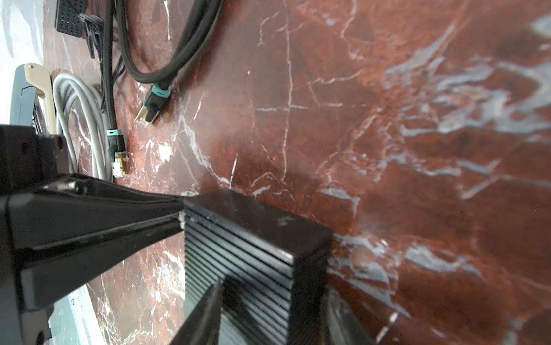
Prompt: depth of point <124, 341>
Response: 27.0 cm.

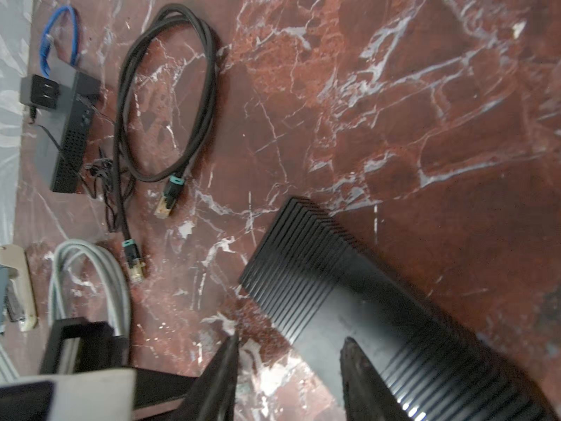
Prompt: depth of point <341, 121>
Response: 15.2 cm.

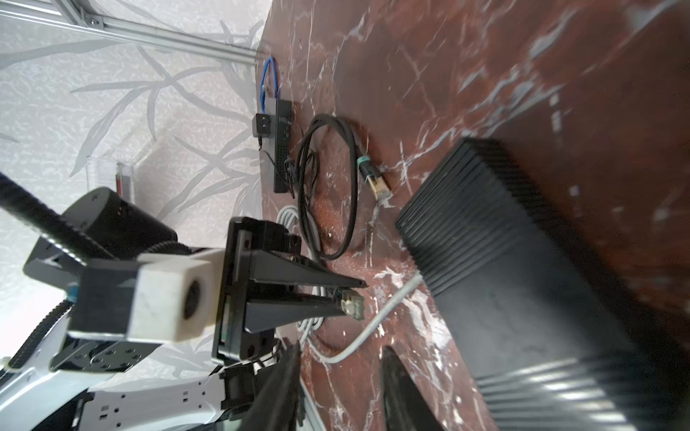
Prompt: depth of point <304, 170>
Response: 35.9 cm.

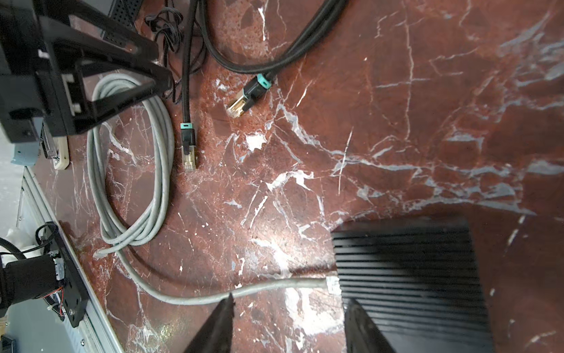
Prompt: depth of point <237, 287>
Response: 20.8 cm.

